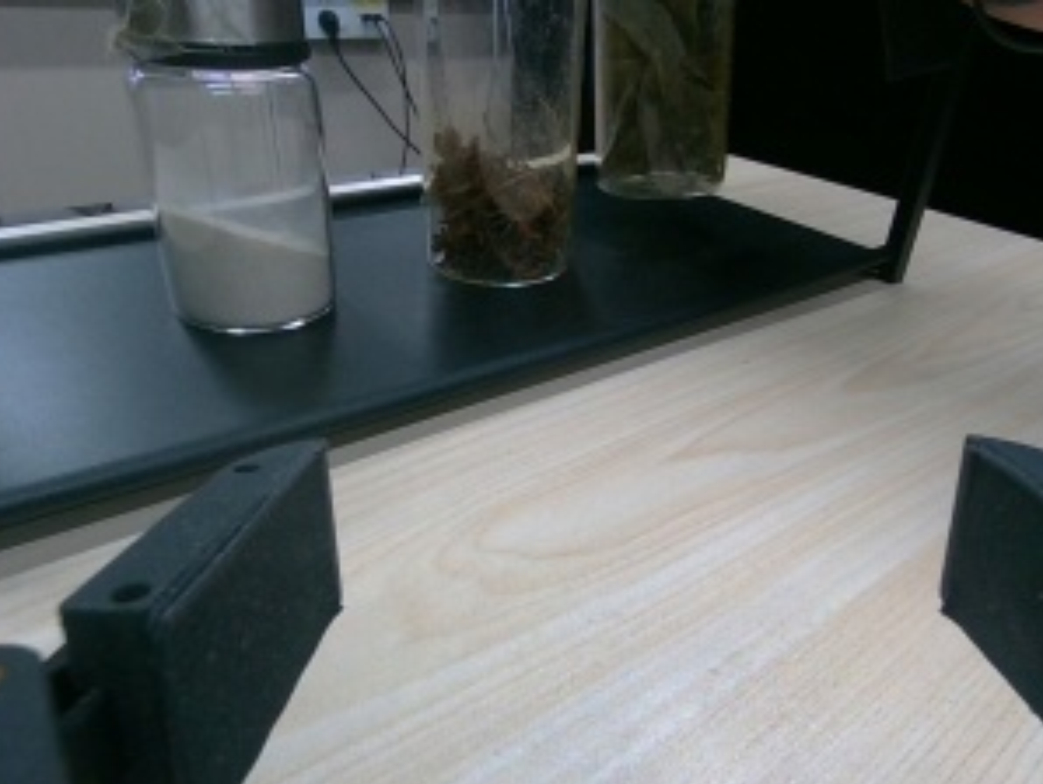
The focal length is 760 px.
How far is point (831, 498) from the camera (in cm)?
22.0
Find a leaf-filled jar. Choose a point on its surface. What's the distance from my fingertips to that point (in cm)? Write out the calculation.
Where the fingertips would meet: pixel (649, 463), depth ≈ 11.2 cm
Leaf-filled jar: pixel (663, 96), depth ≈ 34.4 cm
Forward = object depth − fingertip depth = 34.4 − 11.2 = 23.2 cm
Right of the fingertips ≈ 2.9 cm
Down from the fingertips ≈ -15.4 cm
Distance = √(forward² + right² + down²) = √(23.2² + 2.9² + (-15.4)²) = 28.0 cm
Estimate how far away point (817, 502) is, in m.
0.22
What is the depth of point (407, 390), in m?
0.23
